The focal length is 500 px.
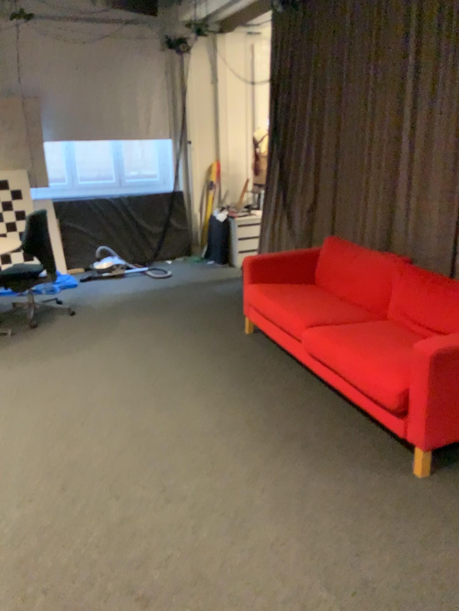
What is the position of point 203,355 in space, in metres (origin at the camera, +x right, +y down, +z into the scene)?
(-0.19, 0.42, 3.66)

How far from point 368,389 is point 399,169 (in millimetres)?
1946

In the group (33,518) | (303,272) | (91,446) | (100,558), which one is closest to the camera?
(100,558)

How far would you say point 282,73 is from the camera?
486 centimetres

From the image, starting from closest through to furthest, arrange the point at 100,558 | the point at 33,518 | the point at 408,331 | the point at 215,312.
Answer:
the point at 100,558 → the point at 33,518 → the point at 408,331 → the point at 215,312

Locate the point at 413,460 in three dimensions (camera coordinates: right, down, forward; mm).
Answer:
(836, 732, 2260)

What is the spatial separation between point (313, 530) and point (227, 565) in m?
0.39

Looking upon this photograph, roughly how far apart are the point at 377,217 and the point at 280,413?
1937mm

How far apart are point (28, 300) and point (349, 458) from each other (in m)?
3.36

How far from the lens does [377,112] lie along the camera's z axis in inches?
150

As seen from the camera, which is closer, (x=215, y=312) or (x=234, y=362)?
(x=234, y=362)

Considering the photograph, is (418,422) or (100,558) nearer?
(100,558)

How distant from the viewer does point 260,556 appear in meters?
1.87

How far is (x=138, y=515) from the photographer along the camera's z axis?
2.10 meters

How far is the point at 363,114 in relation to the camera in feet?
13.0

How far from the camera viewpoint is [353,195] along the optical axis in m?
4.23

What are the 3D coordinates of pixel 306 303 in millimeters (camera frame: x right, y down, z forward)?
(534, 30, 3445)

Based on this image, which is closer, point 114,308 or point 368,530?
point 368,530

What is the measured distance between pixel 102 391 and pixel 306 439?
4.38 feet

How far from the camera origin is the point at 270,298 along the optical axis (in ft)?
11.8

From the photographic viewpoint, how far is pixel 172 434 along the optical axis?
8.79 feet

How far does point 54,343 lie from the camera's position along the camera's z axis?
3941mm

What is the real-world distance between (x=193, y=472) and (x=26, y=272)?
2826 mm
